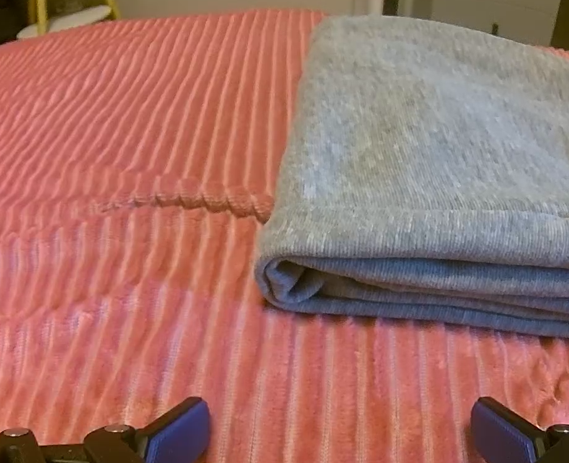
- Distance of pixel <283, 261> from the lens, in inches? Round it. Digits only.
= 7
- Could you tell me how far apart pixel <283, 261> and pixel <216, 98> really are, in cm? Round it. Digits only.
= 21
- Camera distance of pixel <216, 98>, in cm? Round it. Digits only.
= 36
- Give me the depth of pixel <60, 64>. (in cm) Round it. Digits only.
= 46
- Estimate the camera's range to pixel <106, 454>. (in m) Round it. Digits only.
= 0.08
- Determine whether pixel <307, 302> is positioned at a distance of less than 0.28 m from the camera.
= Yes
